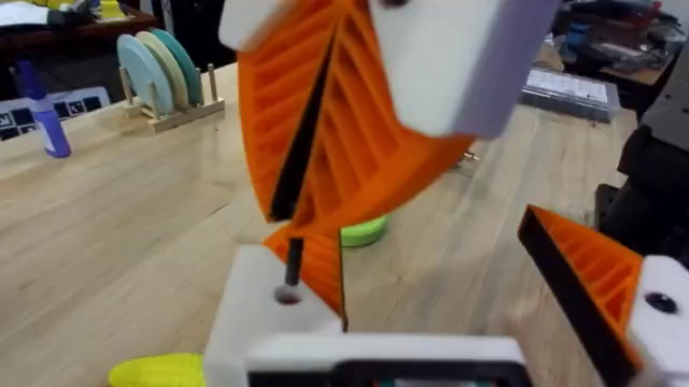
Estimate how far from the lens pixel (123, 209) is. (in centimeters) 42.5 cm
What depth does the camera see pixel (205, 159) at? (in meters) 0.518 m
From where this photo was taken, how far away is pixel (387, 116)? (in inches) 4.4 in
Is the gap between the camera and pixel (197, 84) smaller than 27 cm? no
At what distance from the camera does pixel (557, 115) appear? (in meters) 0.757 m
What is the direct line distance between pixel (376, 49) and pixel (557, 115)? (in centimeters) 77.2 cm
